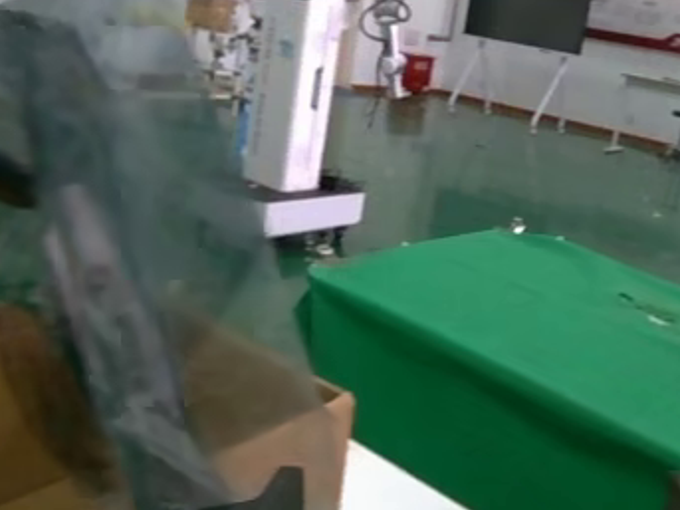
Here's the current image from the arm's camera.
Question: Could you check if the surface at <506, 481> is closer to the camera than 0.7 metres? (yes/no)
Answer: No.

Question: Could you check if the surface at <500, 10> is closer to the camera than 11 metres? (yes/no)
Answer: Yes.

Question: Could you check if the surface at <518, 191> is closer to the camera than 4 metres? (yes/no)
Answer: No.

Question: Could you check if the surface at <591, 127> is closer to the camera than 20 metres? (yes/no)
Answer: Yes.

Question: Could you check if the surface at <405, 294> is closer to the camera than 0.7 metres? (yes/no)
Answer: No.

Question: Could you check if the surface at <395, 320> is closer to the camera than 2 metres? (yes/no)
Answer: Yes.

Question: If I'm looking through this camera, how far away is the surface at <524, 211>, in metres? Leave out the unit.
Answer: 4.58

